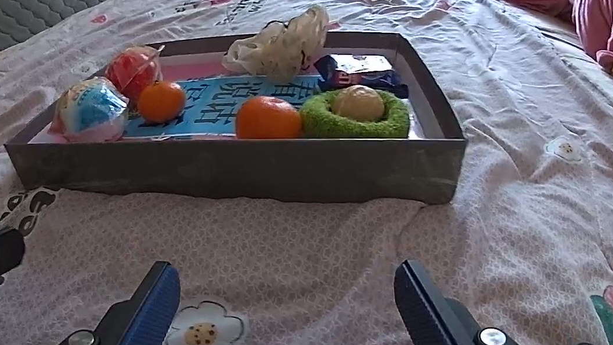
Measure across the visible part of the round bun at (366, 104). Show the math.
Physical span ≈ 3.3 cm
Edge pixels: (335, 96), (385, 110)
Span in the image = √((385 − 335)² + (110 − 96)²) = 52 px
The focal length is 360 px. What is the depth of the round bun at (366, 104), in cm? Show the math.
Depth = focal length × physical span / span in the image = 360 × 3.3 / 52 = 22.8 cm
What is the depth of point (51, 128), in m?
0.235
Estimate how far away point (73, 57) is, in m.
0.436
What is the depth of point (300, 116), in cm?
21.1
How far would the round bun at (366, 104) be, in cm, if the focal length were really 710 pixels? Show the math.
Depth = focal length × physical span / span in the image = 710 × 3.3 / 52 = 45.1 cm
